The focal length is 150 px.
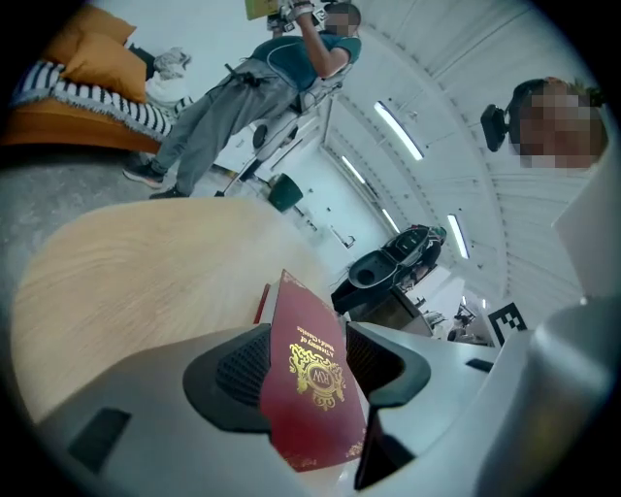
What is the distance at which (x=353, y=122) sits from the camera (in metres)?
2.932

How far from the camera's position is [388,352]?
0.190ft

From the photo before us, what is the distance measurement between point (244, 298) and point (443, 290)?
5275 millimetres

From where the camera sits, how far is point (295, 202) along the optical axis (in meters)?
3.162

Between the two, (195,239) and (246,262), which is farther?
(246,262)

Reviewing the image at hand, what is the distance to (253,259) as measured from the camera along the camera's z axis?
0.322 metres

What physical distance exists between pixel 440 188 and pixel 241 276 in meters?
3.730

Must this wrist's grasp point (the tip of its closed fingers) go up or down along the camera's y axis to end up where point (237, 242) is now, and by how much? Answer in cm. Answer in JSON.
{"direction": "up", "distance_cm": 7.5}

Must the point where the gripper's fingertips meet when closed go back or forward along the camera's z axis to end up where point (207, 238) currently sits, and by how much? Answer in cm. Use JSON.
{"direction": "forward", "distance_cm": 12.4}

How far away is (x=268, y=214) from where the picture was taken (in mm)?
641

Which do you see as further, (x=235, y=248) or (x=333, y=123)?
(x=333, y=123)

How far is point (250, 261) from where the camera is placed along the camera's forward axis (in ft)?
1.013

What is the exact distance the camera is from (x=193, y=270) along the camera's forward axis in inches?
6.80

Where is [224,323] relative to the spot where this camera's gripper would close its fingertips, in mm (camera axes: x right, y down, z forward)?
(-122, 42, 55)

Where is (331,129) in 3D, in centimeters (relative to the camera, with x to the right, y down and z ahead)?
(65.6, -394.6, 390.2)

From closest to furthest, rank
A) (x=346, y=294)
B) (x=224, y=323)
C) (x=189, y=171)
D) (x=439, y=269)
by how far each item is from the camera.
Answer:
(x=224, y=323) < (x=189, y=171) < (x=346, y=294) < (x=439, y=269)

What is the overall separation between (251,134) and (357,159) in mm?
3929

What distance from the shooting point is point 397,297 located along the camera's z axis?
52.79 inches

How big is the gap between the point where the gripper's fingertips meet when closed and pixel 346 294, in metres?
1.430

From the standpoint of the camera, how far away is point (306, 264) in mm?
619

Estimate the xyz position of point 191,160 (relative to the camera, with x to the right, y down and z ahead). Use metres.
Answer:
(-0.625, -0.477, 0.567)

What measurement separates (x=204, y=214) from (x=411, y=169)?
3933mm

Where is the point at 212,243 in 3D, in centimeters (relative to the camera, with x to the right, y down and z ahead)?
(-18.1, -1.5, 23.8)

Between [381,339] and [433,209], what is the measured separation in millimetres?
4335

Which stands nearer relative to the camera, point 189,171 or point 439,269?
point 189,171

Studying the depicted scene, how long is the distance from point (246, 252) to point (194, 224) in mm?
126

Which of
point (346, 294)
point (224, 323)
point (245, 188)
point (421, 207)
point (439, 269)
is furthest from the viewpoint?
point (439, 269)
